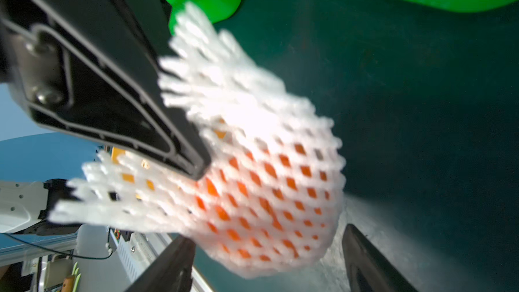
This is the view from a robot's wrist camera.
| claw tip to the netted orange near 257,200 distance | 0.9 in. |
